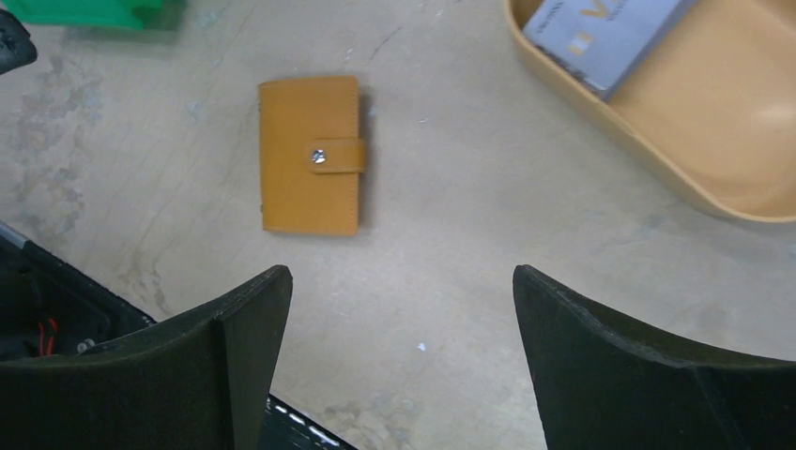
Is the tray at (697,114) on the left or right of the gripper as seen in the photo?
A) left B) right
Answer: B) right
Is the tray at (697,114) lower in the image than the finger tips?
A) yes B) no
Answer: B) no
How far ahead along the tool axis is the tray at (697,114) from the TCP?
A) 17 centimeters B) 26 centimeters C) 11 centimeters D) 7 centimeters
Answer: C) 11 centimeters
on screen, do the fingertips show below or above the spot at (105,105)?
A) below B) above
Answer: A) below
